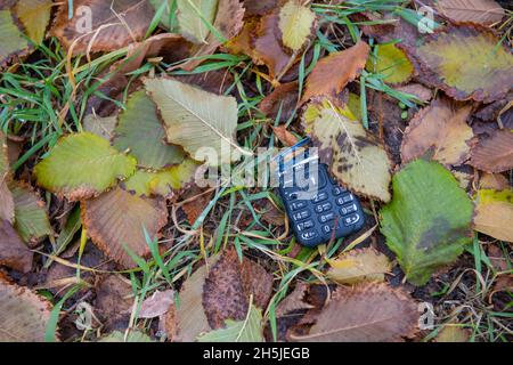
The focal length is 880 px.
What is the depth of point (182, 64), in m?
0.643
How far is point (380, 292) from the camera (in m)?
0.609
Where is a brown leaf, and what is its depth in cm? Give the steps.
Location: (365, 316)
Endpoints: (291, 335), (416, 308)
Size in the image = sqrt((416 - 291)^2 + (335 - 308)^2) = 128 px
Physical size: about 8.8 cm
Depth = focal length * physical size / size in the image = 880 * 8.8 / 128 = 60.5 cm
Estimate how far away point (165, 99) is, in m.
0.621
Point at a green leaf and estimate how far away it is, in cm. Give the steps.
Location: (426, 219)
Endpoints: (422, 284), (429, 162)
Size in the image = sqrt((429 - 422)^2 + (284 - 162)^2) = 122 px
Physical size: about 8.6 cm
Depth = focal length * physical size / size in the image = 880 * 8.6 / 122 = 62.0 cm
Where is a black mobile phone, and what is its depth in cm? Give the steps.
Location: (315, 197)
Endpoints: (284, 151), (340, 236)
Size in the image = sqrt((340 - 284)^2 + (236 - 151)^2) = 102 px
Physical size: about 7.3 cm
Depth = focal length * physical size / size in the image = 880 * 7.3 / 102 = 63.0 cm
